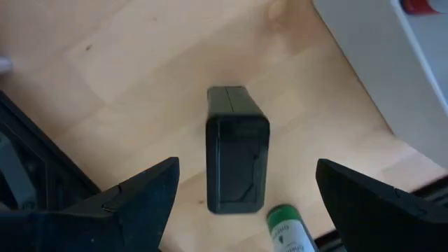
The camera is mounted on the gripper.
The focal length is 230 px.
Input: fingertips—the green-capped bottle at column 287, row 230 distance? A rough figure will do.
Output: 13 cm.
